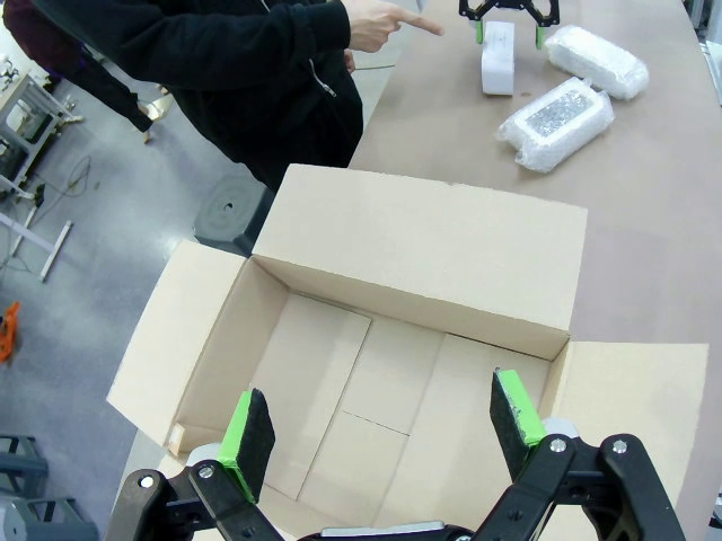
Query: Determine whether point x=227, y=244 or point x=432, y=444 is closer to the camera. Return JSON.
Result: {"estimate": "point x=432, y=444"}
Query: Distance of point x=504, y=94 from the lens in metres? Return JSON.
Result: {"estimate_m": 0.57}
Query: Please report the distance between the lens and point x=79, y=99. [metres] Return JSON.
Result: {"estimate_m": 3.50}
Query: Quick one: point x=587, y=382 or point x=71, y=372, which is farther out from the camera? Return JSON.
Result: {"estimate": "point x=71, y=372"}
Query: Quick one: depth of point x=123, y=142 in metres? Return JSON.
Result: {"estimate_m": 2.65}
